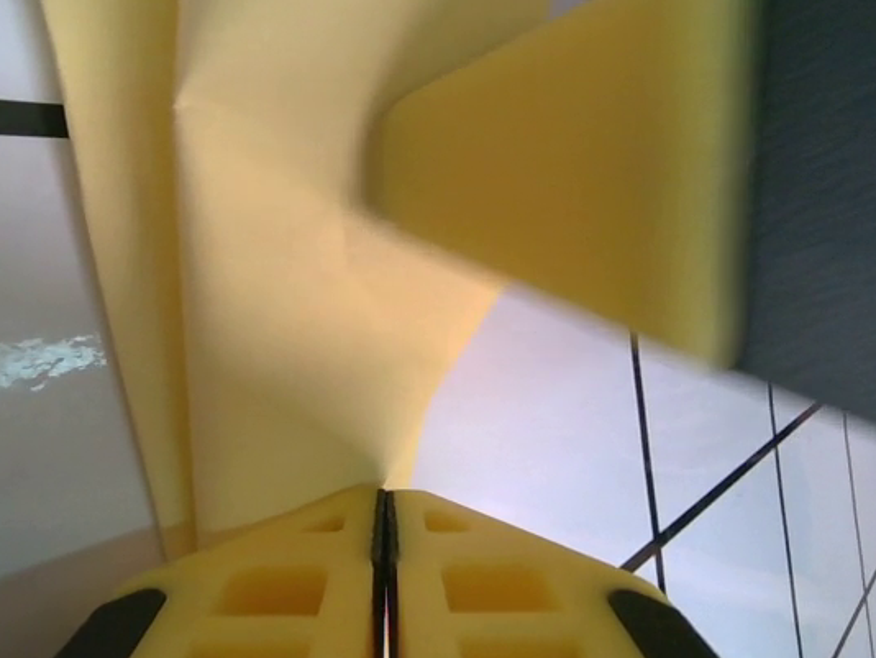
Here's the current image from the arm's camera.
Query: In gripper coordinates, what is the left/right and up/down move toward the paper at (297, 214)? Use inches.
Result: 0.5 left, 1.7 up
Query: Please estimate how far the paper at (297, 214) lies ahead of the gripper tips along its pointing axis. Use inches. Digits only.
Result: 0.5
